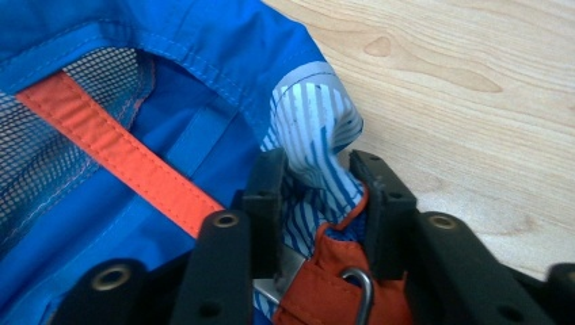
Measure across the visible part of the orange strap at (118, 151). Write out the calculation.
True size: about 1.2 cm
Opposite edges: (106, 168), (132, 135)
Size in pixels = sqrt((132 - 106)^2 + (168 - 135)^2) = 42 px
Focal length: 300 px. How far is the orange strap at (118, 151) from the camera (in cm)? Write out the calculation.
Depth = focal length * true size / size in pixels = 300 * 1.2 / 42 = 8.6 cm
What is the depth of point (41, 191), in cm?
9.5
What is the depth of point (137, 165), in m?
0.09
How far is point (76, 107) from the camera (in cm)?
8.4
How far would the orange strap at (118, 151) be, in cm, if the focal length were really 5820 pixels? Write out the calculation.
Depth = focal length * true size / size in pixels = 5820 * 1.2 / 42 = 166.3 cm
